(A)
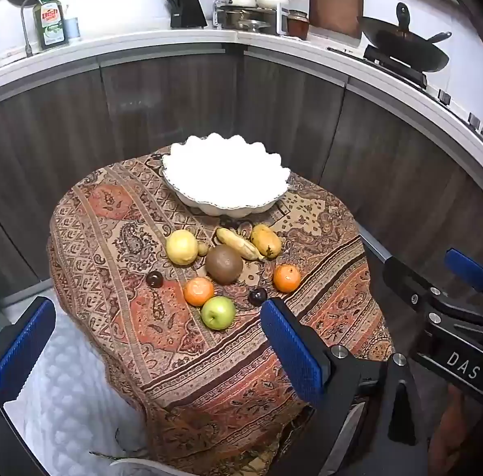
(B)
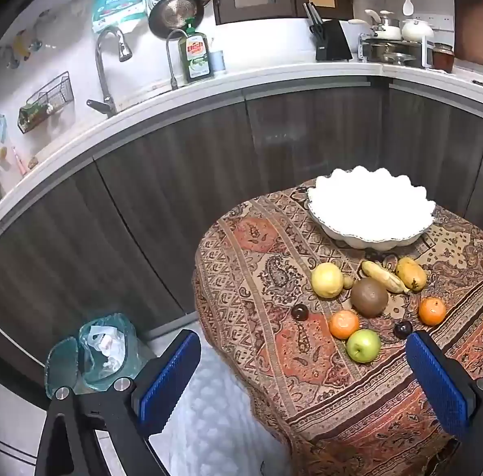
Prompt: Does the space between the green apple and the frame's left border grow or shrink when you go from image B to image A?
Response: Shrink

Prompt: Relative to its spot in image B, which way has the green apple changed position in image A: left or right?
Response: Left

